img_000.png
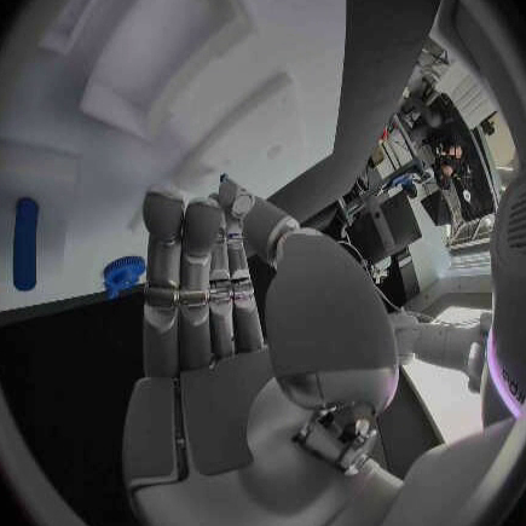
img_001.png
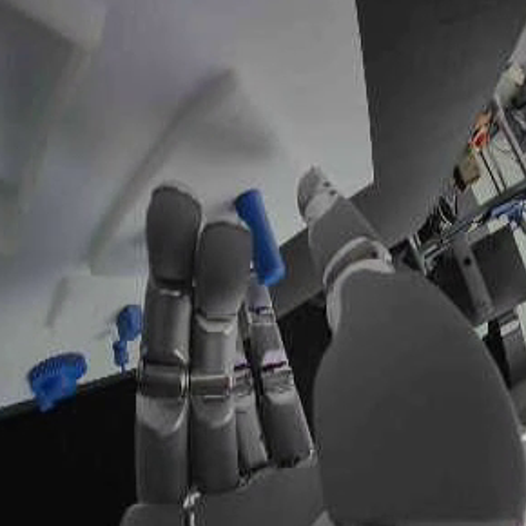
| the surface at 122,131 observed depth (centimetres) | 8.0 |
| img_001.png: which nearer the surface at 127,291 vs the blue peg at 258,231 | blue peg at 258,231 |
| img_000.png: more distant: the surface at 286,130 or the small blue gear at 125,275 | small blue gear at 125,275 |
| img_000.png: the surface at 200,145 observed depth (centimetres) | 10.1 |
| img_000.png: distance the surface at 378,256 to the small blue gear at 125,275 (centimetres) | 130.9 |
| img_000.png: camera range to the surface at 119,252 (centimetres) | 14.6 |
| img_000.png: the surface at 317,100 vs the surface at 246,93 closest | surface at 246,93 |
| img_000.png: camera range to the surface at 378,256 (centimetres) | 99.4 |
